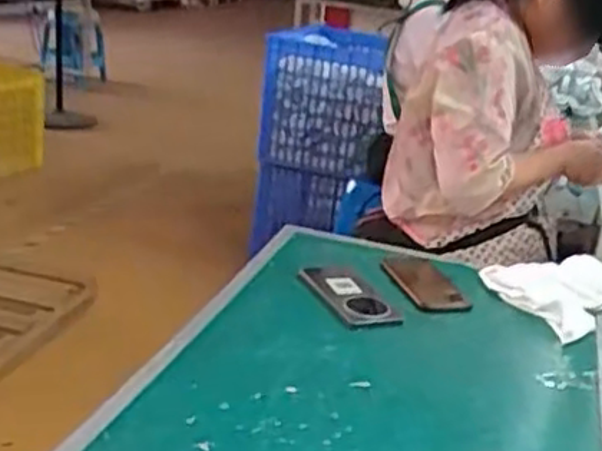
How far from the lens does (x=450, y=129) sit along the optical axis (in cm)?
135.5

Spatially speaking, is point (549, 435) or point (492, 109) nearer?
point (549, 435)

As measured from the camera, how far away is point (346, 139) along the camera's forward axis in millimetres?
2946

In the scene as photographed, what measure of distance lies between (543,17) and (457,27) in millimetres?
144

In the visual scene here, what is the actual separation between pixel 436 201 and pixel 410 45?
1.093m

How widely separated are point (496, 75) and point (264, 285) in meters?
0.513

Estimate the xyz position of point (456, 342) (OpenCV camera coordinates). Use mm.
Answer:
(191, 144, 1027)

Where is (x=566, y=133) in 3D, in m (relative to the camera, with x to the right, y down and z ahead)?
(0.475, -0.163, 1.512)

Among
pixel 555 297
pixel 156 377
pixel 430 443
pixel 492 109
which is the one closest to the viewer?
pixel 430 443

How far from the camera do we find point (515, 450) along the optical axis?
809 millimetres

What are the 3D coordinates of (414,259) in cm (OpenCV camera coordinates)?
(17.4, 5.2, 128.9)

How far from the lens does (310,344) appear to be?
0.977 m

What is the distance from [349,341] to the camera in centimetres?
99.1

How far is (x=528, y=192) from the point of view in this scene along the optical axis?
1.418 m

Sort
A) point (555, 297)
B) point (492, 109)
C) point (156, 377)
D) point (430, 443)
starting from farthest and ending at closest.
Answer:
point (492, 109) > point (555, 297) > point (156, 377) > point (430, 443)

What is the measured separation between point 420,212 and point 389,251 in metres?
0.185

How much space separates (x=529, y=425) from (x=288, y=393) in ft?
0.830

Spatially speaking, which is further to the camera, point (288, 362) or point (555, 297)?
point (555, 297)

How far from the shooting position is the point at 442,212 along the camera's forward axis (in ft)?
4.660

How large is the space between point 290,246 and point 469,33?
1.501ft

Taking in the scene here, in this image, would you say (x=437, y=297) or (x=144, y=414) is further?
(x=437, y=297)

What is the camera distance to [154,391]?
863mm

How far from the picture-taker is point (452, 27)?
145.2cm
